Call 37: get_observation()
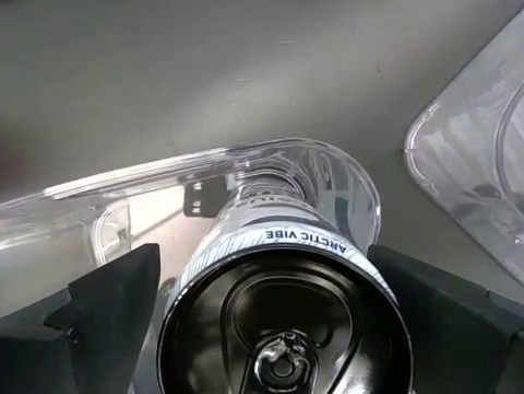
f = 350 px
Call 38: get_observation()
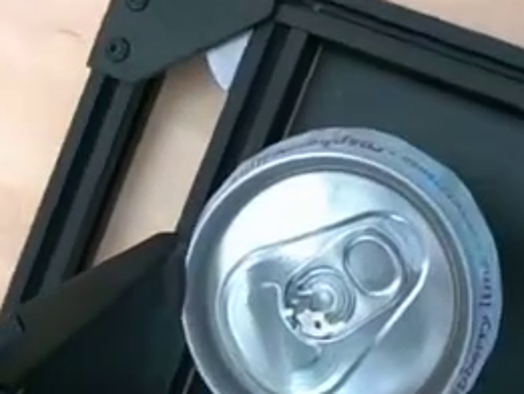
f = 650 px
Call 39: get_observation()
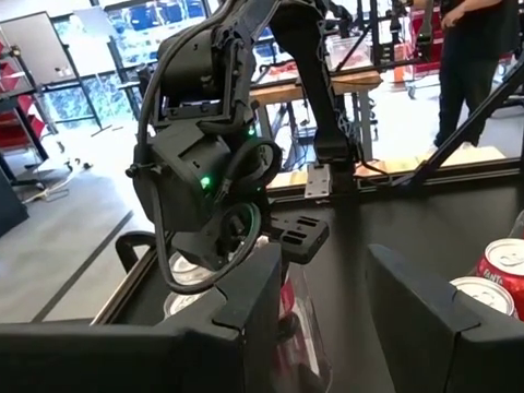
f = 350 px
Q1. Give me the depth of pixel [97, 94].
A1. ~472.3 centimetres.

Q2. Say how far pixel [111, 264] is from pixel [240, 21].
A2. ~227.4 centimetres.

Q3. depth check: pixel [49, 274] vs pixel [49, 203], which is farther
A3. Pixel [49, 203].

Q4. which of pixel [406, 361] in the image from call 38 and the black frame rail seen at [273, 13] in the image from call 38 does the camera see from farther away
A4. The black frame rail seen at [273, 13] in the image from call 38.

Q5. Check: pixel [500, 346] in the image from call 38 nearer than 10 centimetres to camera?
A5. No.

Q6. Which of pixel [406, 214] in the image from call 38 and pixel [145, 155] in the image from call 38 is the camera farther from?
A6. Pixel [145, 155] in the image from call 38.

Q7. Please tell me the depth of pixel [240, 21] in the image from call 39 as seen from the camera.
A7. ~33.2 centimetres.

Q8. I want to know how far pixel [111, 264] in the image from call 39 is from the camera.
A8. ~231.9 centimetres.

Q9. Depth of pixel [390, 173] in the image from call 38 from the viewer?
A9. ~12.0 centimetres.

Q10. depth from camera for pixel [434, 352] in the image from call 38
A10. ~11.7 centimetres.

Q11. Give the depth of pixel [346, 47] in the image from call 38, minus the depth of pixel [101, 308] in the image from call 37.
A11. 16.2 centimetres.

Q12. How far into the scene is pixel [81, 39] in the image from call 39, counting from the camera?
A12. ~449.2 centimetres.

